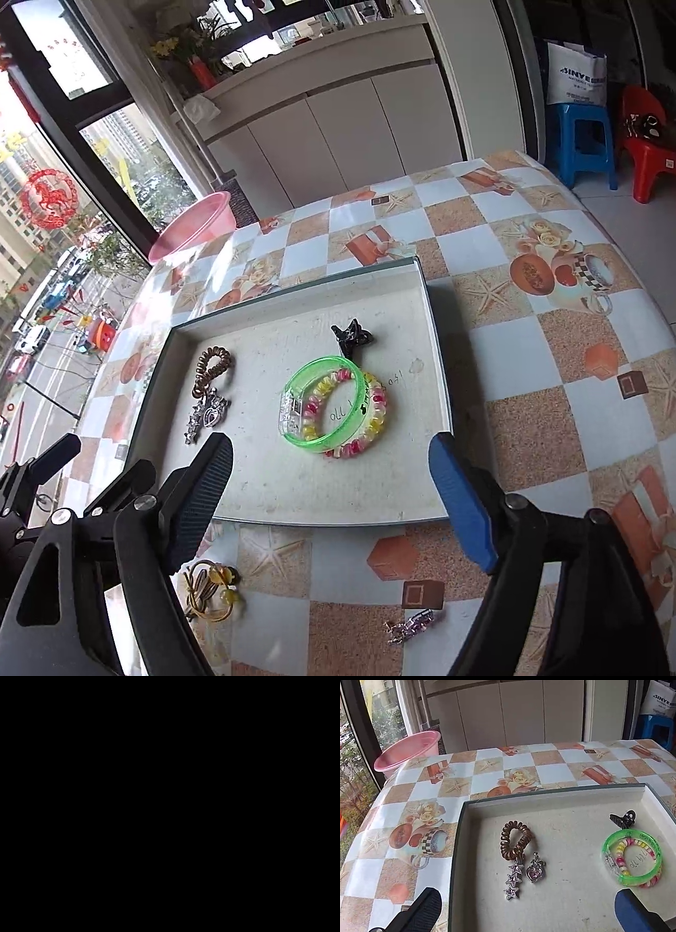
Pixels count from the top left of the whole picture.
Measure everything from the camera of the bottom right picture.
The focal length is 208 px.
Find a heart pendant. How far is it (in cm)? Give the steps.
Pixel: (536, 870)
Edges: (531, 882), (541, 860)
Apparent size = √((541 - 531)² + (882 - 860)²) = 24 px
Real size ≈ 2.8 cm
Distance = focal length × real size / apparent size = 208 × 2.8 / 24 = 24.3 cm
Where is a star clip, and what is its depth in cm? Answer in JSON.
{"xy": [513, 882], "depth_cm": 22.2}
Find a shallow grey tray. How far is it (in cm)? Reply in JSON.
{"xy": [457, 869], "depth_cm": 21.7}
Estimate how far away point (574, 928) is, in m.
0.187
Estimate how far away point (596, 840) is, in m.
0.261
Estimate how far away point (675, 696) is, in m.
0.987
